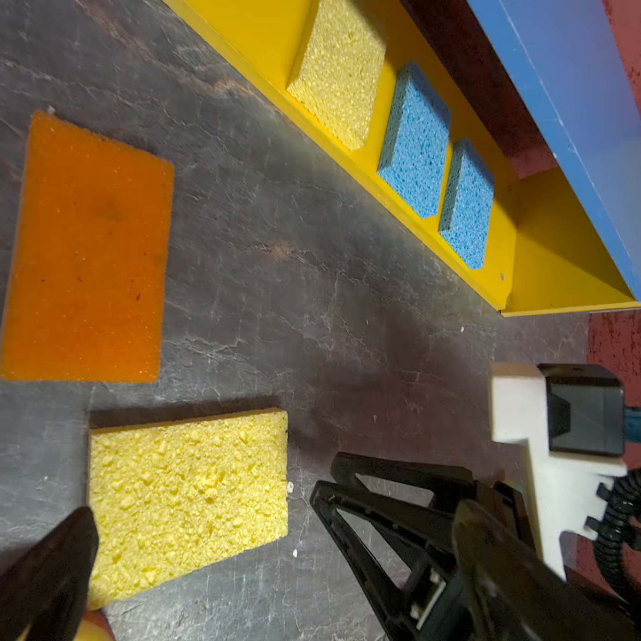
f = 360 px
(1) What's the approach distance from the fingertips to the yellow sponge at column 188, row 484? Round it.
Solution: That'd be 8 cm.
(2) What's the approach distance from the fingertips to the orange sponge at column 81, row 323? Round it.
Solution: That'd be 9 cm.
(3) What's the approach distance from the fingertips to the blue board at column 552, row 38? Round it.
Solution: That'd be 22 cm.
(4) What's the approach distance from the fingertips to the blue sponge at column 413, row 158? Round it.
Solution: That'd be 30 cm.
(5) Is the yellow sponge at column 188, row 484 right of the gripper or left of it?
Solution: The answer is left.
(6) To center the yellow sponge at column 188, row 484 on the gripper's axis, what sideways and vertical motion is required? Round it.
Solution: Go 5 cm to the left and 8 cm down.
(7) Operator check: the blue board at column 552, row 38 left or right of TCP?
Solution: The blue board at column 552, row 38? right.
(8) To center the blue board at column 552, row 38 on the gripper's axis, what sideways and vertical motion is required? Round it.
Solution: The alignment correction needed for the blue board at column 552, row 38 in the end effector's frame is 18 cm to the right and 13 cm up.
